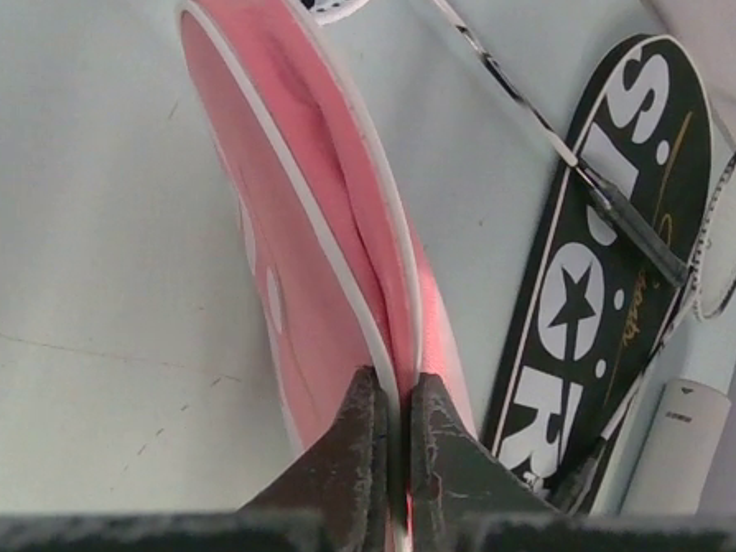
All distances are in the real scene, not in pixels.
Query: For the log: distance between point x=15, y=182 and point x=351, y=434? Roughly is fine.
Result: 22 centimetres
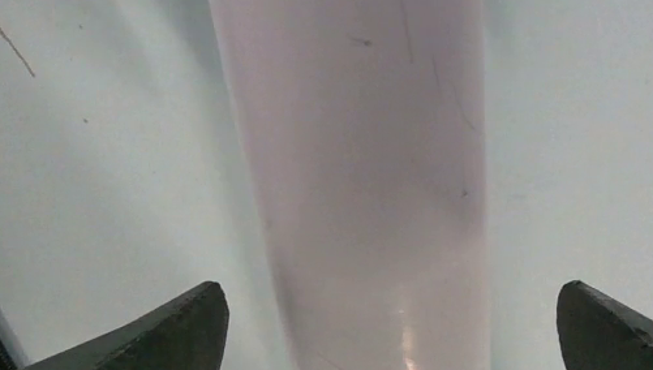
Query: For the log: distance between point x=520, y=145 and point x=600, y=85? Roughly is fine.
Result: 3 centimetres
